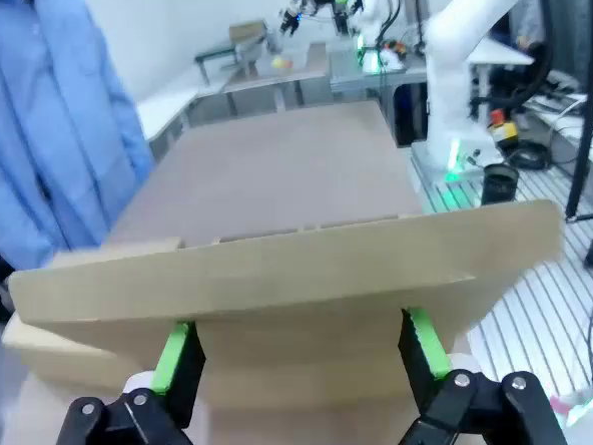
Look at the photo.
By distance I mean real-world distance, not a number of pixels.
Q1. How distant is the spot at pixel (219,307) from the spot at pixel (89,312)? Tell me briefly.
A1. It comes to 5.9 cm.

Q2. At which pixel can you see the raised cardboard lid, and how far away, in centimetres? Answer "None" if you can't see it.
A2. (273,282), 11.9 cm

